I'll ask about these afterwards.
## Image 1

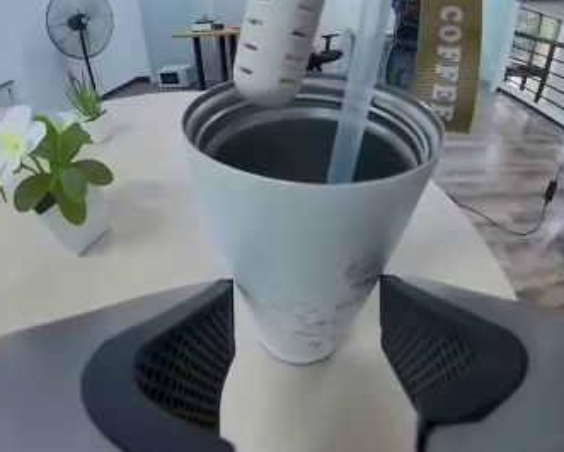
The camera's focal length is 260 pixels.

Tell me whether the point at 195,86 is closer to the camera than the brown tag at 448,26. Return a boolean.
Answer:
False
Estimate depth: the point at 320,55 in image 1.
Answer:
2.34 m.
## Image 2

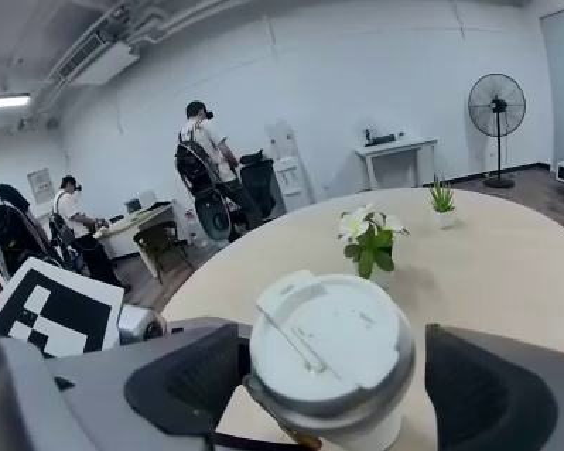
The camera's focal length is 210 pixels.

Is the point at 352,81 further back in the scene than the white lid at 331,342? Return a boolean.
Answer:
True
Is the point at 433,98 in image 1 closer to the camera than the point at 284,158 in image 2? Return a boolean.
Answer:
True
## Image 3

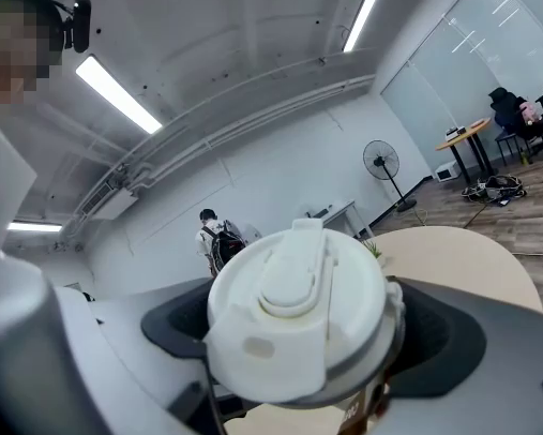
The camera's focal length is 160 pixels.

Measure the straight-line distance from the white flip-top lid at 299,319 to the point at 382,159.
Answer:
3.18 m.
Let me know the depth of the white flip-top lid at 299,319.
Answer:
0.07 m.
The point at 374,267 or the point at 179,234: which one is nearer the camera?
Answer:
The point at 374,267.
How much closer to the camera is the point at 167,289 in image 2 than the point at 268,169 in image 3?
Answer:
0.47 m.
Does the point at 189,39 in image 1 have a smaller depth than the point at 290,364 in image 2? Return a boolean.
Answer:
False
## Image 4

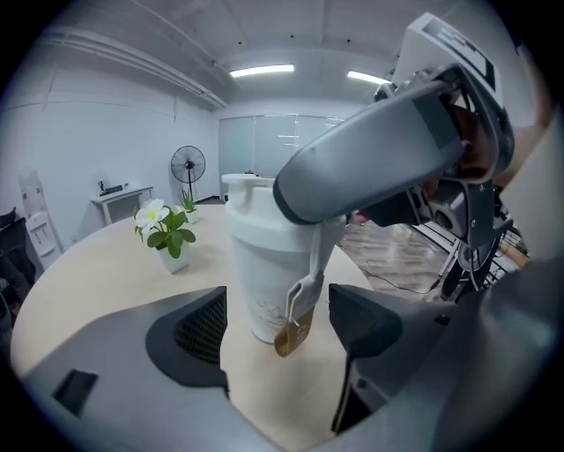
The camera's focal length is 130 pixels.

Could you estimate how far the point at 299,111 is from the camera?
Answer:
2.71 m.
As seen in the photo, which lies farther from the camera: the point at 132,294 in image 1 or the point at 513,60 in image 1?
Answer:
The point at 513,60 in image 1.
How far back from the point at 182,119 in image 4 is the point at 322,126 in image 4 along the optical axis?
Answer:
0.72 m.
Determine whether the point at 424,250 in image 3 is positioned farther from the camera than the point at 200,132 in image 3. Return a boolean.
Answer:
False
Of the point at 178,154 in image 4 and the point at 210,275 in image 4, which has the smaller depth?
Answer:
The point at 210,275 in image 4.
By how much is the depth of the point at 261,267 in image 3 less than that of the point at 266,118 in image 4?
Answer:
2.77 m.
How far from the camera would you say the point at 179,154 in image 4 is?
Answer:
2.09 m.
